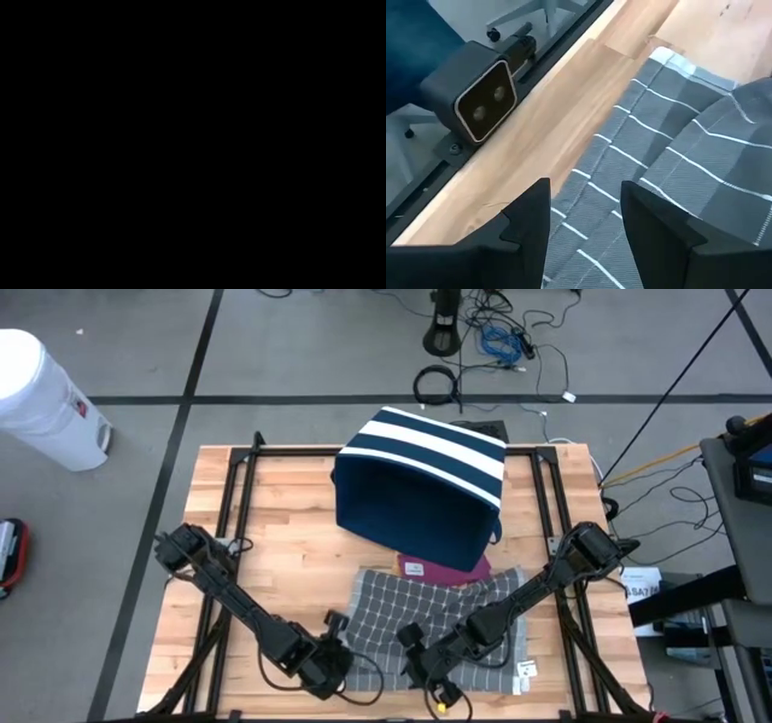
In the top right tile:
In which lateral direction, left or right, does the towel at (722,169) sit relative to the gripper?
right
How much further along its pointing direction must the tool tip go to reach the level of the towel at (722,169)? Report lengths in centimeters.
5.5 centimeters
